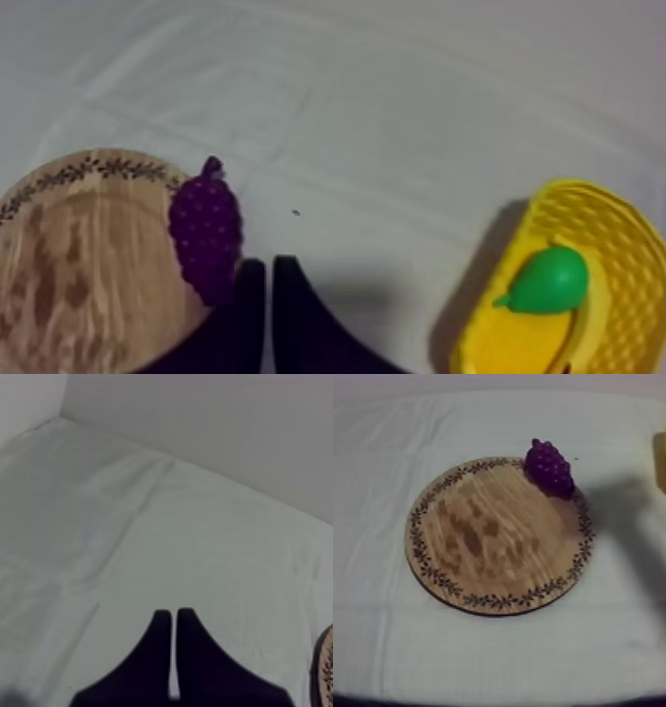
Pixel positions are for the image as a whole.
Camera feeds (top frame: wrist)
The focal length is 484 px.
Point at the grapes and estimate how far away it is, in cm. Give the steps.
Position in the image: (206, 231)
Endpoints: (175, 243), (243, 222)
Size in the image = sqrt((243 - 175)^2 + (243 - 222)^2) = 71 px
Actual size: about 6.0 cm
Distance = focal length * actual size / size in the image = 484 * 6.0 / 71 = 40.9 cm
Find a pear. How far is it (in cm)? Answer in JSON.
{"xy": [545, 282], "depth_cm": 36.4}
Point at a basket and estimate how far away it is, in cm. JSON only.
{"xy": [614, 238], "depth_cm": 37.2}
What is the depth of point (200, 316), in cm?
40.7
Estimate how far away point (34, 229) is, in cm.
45.1
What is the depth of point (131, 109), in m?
0.511
